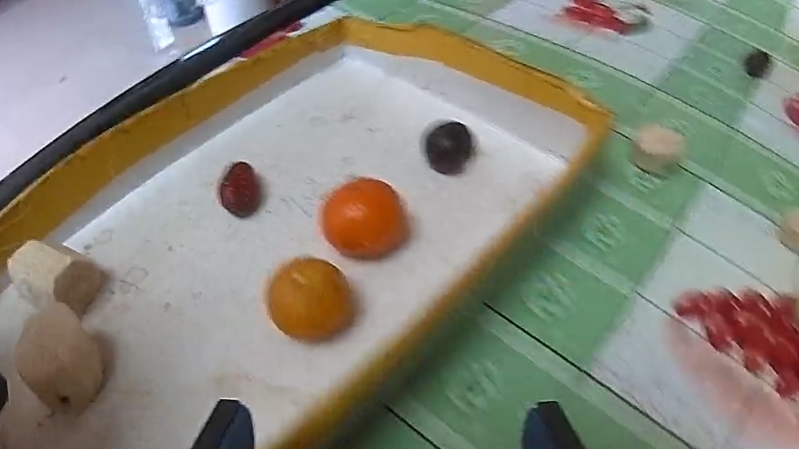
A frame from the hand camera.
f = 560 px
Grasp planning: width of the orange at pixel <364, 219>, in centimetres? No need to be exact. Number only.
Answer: 4
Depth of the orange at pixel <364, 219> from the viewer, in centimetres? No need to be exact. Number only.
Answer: 22
